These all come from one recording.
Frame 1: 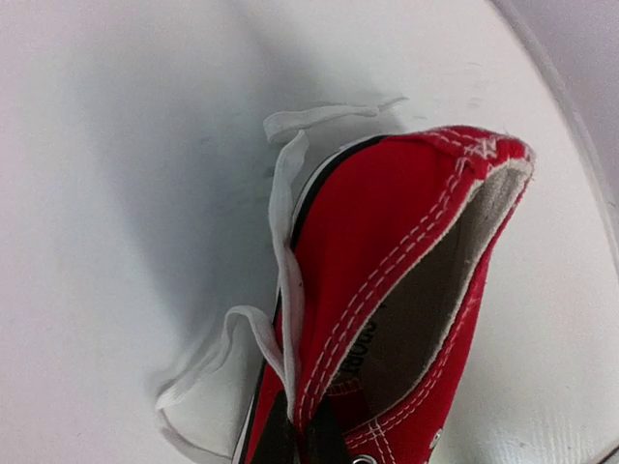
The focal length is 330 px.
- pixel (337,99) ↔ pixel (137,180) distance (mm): 105
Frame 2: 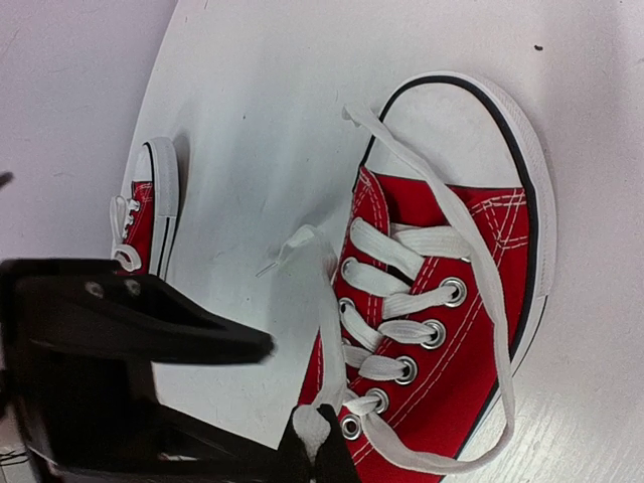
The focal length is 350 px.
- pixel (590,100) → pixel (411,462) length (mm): 164
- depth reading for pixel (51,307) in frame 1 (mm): 160
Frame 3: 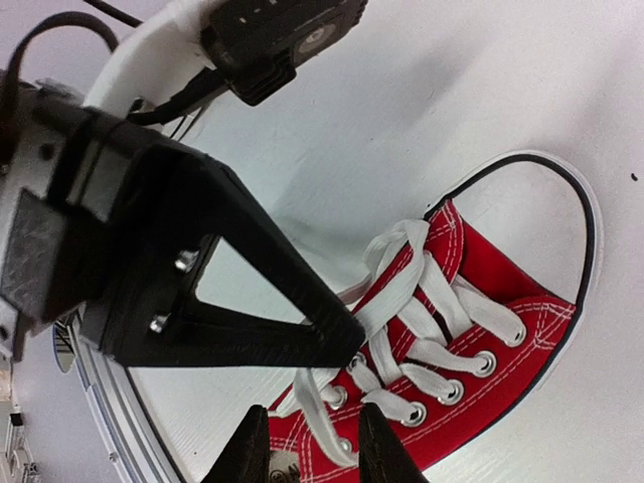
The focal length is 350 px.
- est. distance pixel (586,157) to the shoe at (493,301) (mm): 101
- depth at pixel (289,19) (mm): 83
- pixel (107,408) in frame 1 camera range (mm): 160
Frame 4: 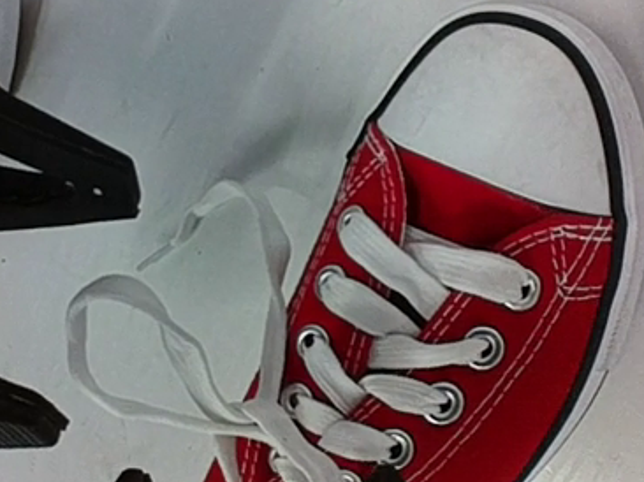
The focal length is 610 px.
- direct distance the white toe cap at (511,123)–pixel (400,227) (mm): 37
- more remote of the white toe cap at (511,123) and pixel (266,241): pixel (266,241)
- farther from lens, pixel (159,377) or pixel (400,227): pixel (159,377)
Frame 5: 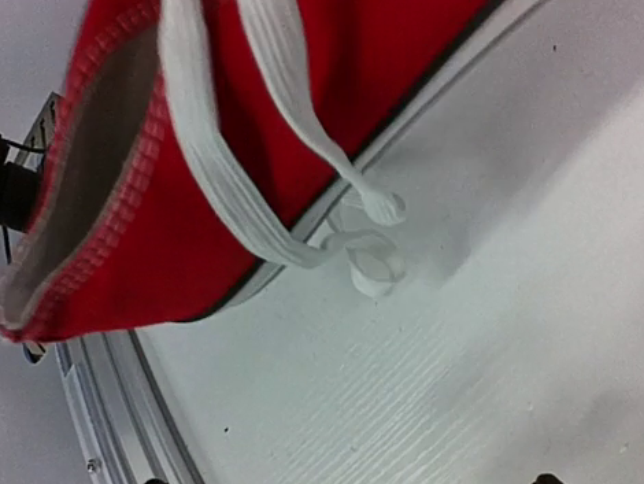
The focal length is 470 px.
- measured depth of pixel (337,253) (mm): 226
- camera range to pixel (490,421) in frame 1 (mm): 147
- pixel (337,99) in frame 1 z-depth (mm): 146
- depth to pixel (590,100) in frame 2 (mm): 110
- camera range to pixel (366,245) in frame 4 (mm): 150
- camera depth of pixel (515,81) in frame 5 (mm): 196
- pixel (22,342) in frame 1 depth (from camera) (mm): 163
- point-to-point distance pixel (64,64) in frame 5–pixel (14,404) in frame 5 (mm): 410
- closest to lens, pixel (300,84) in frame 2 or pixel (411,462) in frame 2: pixel (411,462) in frame 2
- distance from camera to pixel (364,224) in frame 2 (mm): 131
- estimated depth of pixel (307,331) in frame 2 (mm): 211
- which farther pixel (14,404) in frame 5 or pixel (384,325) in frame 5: pixel (14,404) in frame 5
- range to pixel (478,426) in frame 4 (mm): 136
